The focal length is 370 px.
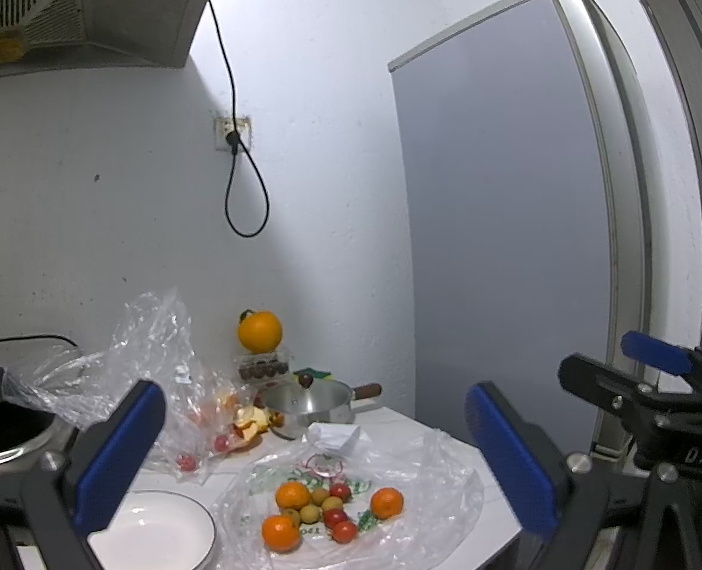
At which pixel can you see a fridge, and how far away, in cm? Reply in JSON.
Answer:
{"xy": [505, 209], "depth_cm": 62.5}

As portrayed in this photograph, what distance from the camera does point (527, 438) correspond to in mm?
81

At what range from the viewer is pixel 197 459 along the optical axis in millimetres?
480

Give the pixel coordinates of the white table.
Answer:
[481, 470]

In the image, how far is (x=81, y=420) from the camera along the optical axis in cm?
43.4

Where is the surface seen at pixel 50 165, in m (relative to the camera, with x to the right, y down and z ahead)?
(-0.664, -0.273, 0.574)

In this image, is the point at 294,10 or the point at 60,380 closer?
the point at 60,380

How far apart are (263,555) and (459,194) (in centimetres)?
70.0

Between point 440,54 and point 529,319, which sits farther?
point 440,54

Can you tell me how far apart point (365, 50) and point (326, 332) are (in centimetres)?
90.9

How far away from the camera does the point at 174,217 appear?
746mm

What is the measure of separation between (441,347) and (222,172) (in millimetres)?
655

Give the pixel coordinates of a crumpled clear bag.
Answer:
(172, 363)

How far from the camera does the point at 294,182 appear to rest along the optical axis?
2.974ft

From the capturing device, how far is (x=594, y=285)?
0.495 m

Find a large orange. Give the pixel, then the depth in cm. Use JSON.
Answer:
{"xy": [260, 331], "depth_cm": 73.4}

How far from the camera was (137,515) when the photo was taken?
33.2 cm

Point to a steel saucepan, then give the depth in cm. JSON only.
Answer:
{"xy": [315, 404], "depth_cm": 63.2}

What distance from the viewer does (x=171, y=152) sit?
73.2 cm

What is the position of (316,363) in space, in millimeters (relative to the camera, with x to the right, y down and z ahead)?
(-90, 211, 953)

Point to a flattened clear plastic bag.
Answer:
(410, 547)

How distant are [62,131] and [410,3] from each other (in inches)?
52.93

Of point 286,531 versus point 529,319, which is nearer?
point 286,531
